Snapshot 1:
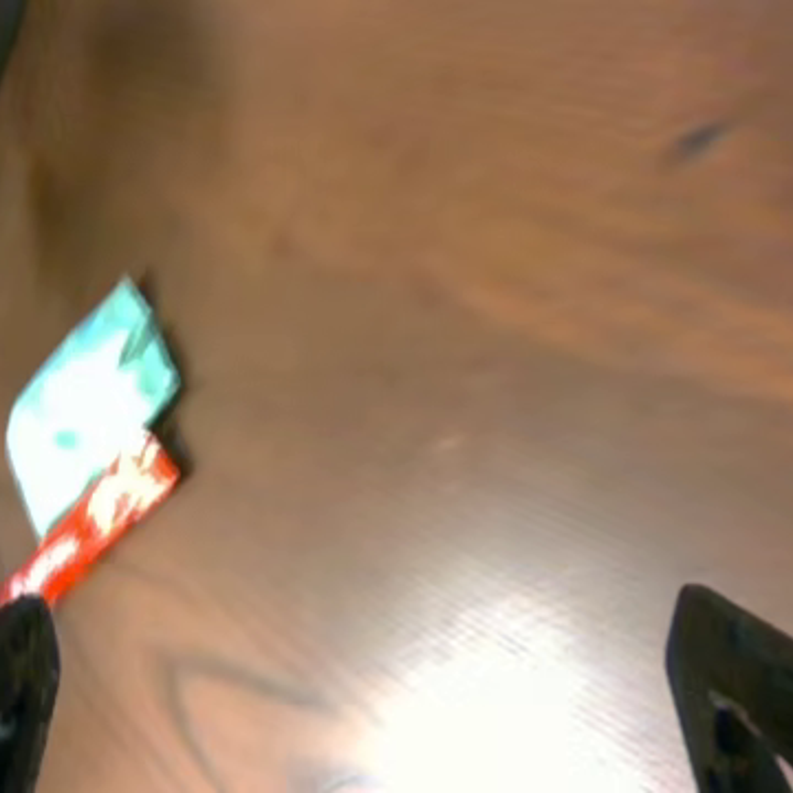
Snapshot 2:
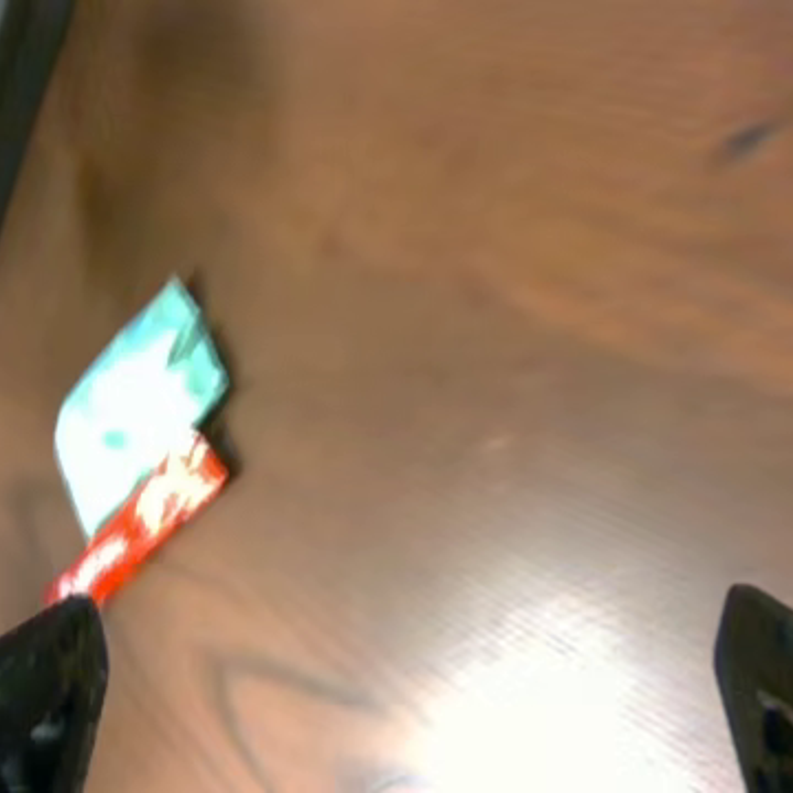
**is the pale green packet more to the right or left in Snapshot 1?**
left

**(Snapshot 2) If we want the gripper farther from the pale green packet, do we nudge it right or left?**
right

